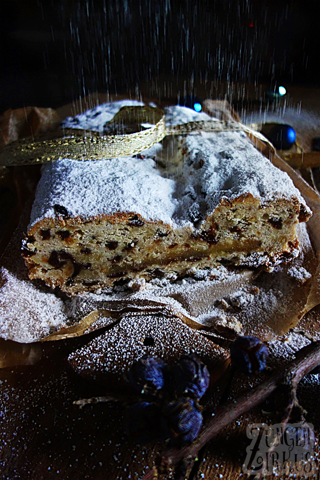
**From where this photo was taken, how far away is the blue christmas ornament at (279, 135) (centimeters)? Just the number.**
33.0

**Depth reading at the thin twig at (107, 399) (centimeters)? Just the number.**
19.3

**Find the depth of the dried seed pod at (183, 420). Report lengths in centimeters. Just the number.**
18.4

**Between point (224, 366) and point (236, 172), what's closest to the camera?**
point (224, 366)

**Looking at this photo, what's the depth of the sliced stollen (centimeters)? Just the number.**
25.4

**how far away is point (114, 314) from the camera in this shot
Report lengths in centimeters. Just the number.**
24.5

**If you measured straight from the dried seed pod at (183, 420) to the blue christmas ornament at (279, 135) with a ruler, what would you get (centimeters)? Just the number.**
20.7

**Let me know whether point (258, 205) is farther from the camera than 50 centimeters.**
no

